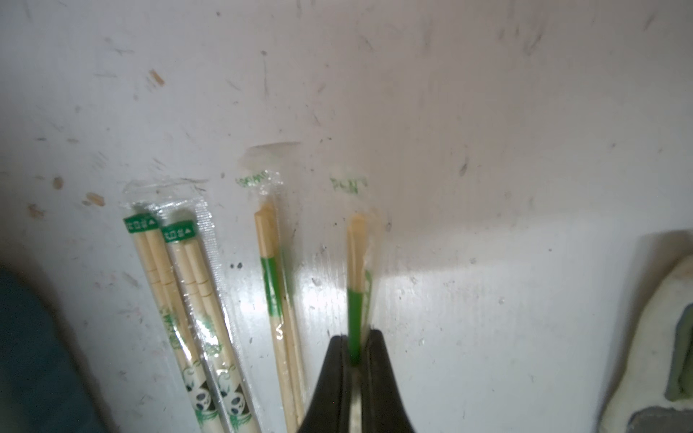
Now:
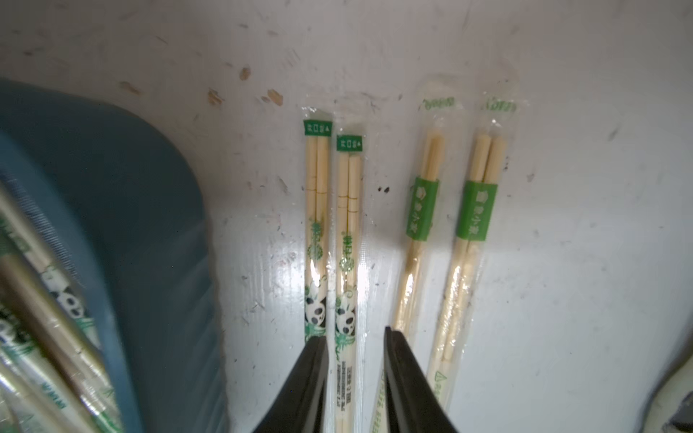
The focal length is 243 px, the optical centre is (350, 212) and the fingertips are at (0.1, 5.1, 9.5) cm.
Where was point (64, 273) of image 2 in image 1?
out of view
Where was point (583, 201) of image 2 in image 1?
[455, 239]
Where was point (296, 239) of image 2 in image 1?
[161, 328]
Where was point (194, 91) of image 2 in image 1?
[13, 208]
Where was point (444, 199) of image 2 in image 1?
[303, 263]
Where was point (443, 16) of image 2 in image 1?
[241, 90]
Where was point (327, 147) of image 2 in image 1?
[158, 238]
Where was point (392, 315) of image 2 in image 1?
[280, 387]
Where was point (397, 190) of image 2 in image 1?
[250, 263]
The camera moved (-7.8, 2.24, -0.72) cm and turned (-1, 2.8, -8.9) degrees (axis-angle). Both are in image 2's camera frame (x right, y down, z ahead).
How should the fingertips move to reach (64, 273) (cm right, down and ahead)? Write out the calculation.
Match in image 1: out of view, so can't triangulate
Depth: about 11.6 cm
Right of the camera: about -13.7 cm
Down from the camera: about 2.7 cm
Offset = (right, down, depth) - fingertips = (-13.7, 2.7, 11.6) - (0.1, 5.1, 9.5) = (-13.8, -2.4, 2.1) cm
Between the fingers? no
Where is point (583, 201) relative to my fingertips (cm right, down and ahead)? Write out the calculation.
Match in image 1: (455, 239)
Lens distortion: small
With the camera's turn undone = (455, 239) rotated by (1, -2.8, 8.9) degrees = (436, 249)
Parallax in x = 436 - 583 = -147 px
Pixels from centre = 436 - 350 = 86 px
Depth = (focal length * move right - pixels from centre * move ahead) / parallax = (243 * (-7.8) - 86 * (-0.72)) / (-147) = (-1895.4 - (-61.92)) / (-147) = -1833.48 / (-147) = 12.5 cm
Right of the camera = (x - centre x) * depth / focal length = (583 - 350) * 12.5 / 243 = 12.0 cm
Down from the camera = (y - centre y) * depth / focal length = (201 - 212) * 12.5 / 243 = -0.6 cm
Offset = (right, down, depth) - fingertips = (12.0, -0.6, 12.5) - (0.1, 5.1, 9.5) = (11.9, -5.7, 3.0) cm
Between the fingers? no
